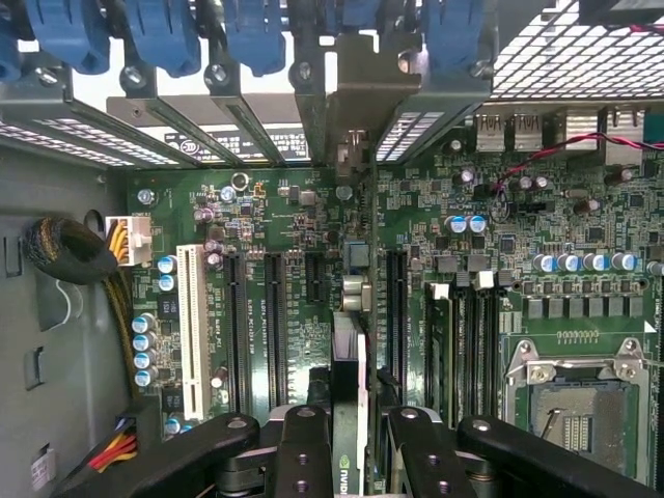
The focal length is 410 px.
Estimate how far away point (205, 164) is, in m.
0.20
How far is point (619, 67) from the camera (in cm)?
13.3
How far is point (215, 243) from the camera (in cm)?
20.2
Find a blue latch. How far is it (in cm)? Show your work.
Location: (249, 31)
Edge pixels: (227, 39), (282, 35)
Span in the image = sqrt((282 - 227)^2 + (39 - 35)^2) = 55 px
Actual span ≈ 1.2 cm
Distance = focal length * actual span / span in the image = 410 * 1.2 / 55 = 8.9 cm
